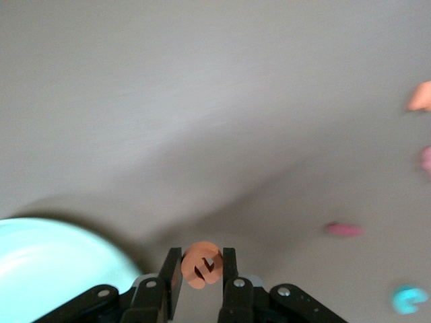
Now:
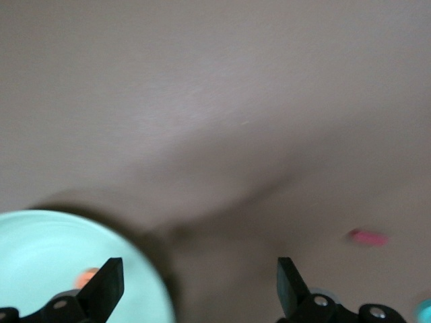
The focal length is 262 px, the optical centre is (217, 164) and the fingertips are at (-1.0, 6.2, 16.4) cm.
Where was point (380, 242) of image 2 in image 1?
[355, 233]
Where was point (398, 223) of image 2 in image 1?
[371, 214]
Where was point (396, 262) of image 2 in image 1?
[371, 252]
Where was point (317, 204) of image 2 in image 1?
[298, 200]
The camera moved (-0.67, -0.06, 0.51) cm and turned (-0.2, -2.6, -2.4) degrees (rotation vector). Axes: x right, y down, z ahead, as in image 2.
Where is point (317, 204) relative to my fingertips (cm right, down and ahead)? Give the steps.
Same point in image 1: (298, 200)
Lens distortion: small
Corrected for the turn = (298, 200) rotated by (0.2, 2.6, 2.4) degrees = (310, 203)
Disparity in x = 310 - 317 = -7 px, too small to triangulate
Depth ≈ 22.3 cm
Right of the camera = (x - centre x) * depth / focal length = (317 - 217) * 22.3 / 262 = 8.5 cm
Down from the camera = (y - centre y) * depth / focal length = (204 - 164) * 22.3 / 262 = 3.4 cm
Offset = (right, down, depth) - fingertips = (8.5, 3.4, 22.3) - (-1.0, 6.2, 16.4) = (9.5, -2.8, 5.9) cm
Is that point where the fingertips would close? no
